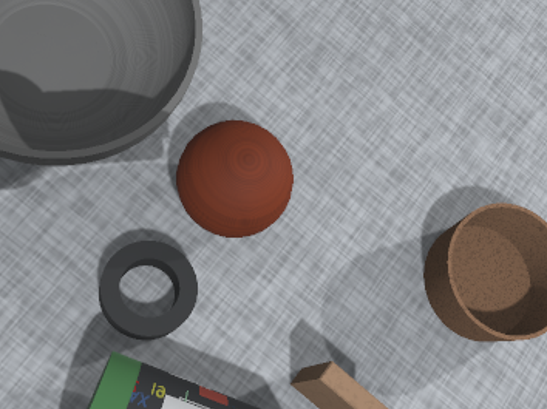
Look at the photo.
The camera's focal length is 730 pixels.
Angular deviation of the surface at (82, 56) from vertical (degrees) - 90°
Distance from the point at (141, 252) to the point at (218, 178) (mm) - 61 mm
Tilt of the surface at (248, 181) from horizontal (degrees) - 21°
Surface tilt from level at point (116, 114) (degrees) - 31°
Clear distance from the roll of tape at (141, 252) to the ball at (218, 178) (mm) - 18 mm
